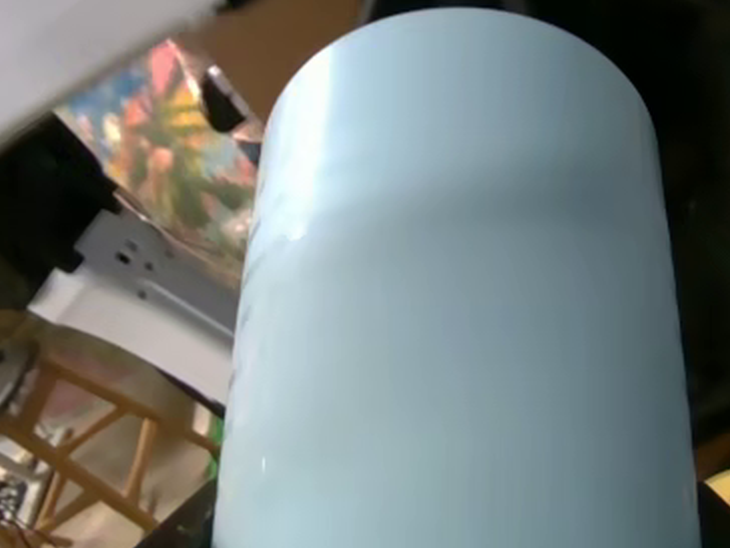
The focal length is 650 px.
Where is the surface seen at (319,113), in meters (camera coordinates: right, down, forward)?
(-0.006, -0.022, 0.092)

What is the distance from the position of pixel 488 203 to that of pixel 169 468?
240.0cm

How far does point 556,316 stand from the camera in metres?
0.071

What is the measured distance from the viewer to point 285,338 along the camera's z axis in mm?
79

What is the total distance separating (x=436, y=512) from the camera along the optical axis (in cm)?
6.3

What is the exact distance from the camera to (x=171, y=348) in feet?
1.273

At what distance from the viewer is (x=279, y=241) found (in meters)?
0.087

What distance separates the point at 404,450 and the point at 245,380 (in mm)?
26

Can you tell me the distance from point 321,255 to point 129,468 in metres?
2.385

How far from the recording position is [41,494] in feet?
7.280

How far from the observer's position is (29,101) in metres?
0.285

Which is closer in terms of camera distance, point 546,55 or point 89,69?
point 546,55

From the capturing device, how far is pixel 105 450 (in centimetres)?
237.8

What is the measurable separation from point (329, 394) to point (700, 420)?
0.442 meters

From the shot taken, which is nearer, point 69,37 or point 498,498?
point 498,498

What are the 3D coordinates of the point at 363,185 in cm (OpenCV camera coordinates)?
(0.0, -1.1, 8.2)

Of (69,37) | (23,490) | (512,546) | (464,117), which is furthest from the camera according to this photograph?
(23,490)

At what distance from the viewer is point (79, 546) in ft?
7.161

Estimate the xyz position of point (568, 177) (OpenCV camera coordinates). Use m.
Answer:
(0.026, -0.012, 0.080)

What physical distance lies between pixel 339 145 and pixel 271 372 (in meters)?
0.031

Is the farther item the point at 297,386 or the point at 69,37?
the point at 69,37

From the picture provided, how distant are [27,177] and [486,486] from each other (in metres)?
0.350

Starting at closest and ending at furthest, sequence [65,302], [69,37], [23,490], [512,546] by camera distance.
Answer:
1. [512,546]
2. [69,37]
3. [65,302]
4. [23,490]
